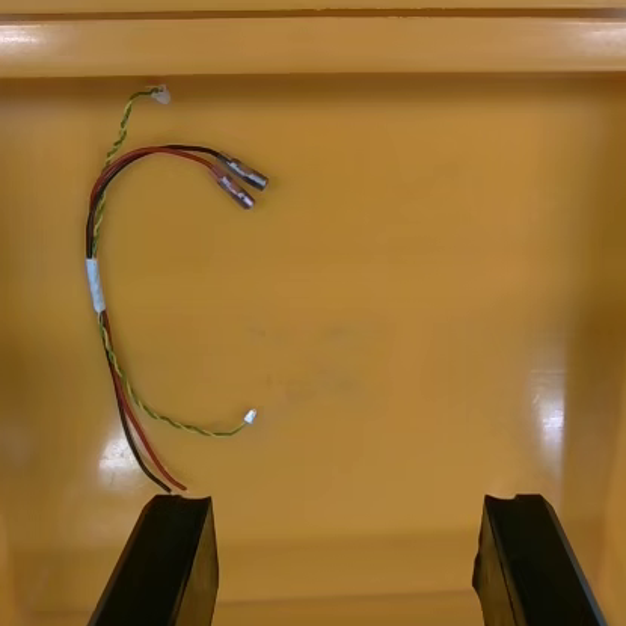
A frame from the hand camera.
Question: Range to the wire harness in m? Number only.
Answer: 0.240

